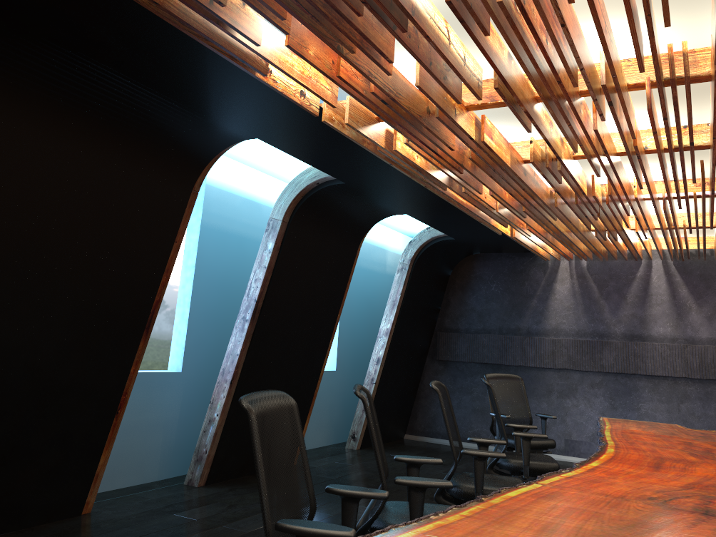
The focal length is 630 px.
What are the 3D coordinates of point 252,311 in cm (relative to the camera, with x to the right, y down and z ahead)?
(-108, 43, 653)

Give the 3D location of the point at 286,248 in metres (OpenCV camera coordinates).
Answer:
(-0.76, -0.21, 6.66)

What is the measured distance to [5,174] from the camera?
3.93 m

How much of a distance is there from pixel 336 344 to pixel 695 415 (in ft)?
16.7

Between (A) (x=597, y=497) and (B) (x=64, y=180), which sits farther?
(B) (x=64, y=180)

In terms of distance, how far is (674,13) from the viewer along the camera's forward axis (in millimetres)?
3706

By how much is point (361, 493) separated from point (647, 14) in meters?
2.48

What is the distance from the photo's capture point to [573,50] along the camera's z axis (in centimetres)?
295

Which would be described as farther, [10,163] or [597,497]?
[10,163]

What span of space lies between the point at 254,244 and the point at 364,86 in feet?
15.2

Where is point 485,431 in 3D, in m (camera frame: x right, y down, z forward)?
(1.98, 2.51, 10.24)

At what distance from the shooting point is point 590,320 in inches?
381

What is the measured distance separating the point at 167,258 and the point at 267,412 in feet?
9.50

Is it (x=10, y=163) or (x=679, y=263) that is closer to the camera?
(x=10, y=163)

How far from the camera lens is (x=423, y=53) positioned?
318cm

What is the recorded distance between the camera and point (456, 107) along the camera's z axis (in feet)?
13.3

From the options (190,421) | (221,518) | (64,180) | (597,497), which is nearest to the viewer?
(597,497)

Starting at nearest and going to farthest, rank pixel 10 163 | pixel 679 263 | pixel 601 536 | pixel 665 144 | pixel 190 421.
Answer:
pixel 601 536
pixel 10 163
pixel 665 144
pixel 190 421
pixel 679 263

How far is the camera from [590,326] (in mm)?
9669

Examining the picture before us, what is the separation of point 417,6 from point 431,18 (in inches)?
7.1

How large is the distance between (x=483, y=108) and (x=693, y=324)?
6427 millimetres

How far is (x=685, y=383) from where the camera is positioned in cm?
900

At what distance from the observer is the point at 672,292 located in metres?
9.18
